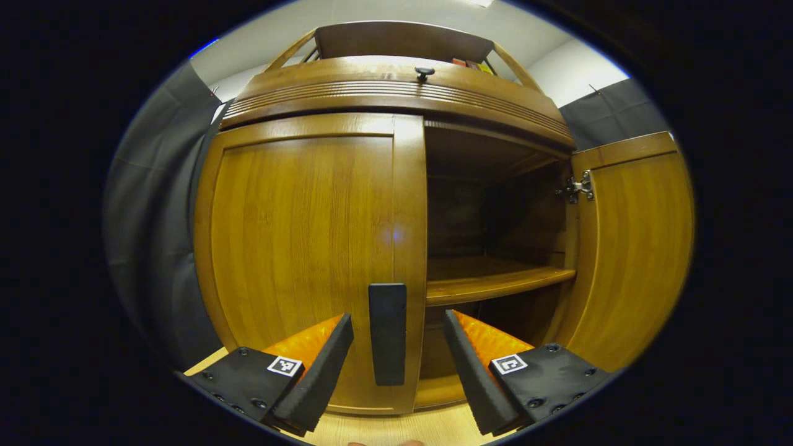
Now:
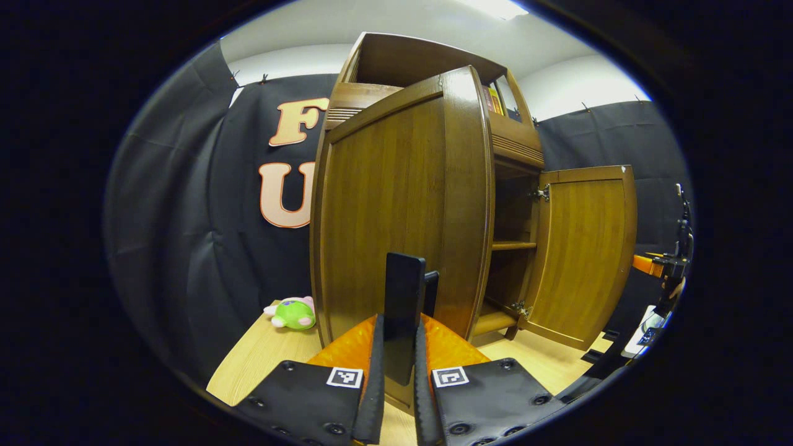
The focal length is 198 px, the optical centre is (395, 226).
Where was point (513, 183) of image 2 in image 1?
[533, 177]
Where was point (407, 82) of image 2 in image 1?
hidden
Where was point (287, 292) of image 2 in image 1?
hidden
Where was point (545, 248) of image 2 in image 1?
[590, 275]
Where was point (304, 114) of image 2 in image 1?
hidden
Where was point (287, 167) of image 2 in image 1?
hidden
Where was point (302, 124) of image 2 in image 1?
hidden
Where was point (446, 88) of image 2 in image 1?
moved
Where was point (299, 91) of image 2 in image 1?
hidden
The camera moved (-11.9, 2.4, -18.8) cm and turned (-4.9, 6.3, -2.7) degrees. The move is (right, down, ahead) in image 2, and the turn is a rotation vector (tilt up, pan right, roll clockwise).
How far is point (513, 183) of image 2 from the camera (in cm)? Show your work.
Same point in image 1: (533, 177)
Lens distortion: too large to triangulate
Estimated depth ≈ 52.7 cm
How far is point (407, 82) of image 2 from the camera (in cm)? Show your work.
Same point in image 1: hidden, so can't triangulate
Estimated depth ≈ 67.7 cm
